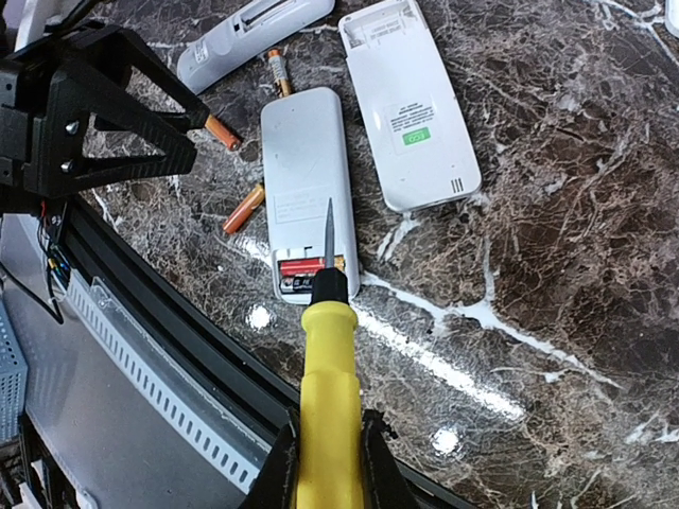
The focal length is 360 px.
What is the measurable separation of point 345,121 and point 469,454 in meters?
0.226

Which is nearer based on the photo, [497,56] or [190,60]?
[497,56]

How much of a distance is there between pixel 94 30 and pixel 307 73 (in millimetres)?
142

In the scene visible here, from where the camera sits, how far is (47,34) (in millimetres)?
120

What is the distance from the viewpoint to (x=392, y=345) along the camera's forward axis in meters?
0.213

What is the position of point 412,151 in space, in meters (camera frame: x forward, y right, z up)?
(0.187, 0.044, 0.056)

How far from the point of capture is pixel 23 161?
12.7cm

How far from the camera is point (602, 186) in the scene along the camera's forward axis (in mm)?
160

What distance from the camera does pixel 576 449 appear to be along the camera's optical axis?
0.542 feet

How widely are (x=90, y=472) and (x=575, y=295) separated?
24.09 inches

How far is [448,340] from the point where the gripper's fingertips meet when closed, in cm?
12.6

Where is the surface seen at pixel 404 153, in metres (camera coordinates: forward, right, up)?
(0.188, 0.041, 0.055)

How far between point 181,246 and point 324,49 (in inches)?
7.37

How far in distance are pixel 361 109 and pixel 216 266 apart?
6.07 inches

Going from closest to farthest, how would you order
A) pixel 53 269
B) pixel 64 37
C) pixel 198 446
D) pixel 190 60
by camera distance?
1. pixel 64 37
2. pixel 190 60
3. pixel 198 446
4. pixel 53 269

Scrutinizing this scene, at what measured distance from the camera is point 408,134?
187mm

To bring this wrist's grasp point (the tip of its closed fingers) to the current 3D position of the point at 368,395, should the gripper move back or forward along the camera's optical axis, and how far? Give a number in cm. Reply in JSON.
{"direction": "forward", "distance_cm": 12.6}

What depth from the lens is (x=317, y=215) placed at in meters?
0.210

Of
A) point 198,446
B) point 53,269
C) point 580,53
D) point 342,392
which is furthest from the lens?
point 53,269

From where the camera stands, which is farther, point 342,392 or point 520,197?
point 520,197

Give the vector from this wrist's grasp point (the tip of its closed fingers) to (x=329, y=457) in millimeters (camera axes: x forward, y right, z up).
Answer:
(-15, 0, 3)

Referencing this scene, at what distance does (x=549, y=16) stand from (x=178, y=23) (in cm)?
31.7

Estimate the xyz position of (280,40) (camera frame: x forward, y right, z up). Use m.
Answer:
(0.238, -0.036, 0.160)

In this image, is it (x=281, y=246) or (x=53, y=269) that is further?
(x=53, y=269)

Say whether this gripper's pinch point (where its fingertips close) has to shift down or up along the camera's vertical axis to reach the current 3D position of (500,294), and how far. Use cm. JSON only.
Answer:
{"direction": "up", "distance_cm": 3.0}

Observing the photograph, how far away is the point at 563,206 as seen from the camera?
0.170 metres

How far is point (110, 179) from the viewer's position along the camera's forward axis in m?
0.154
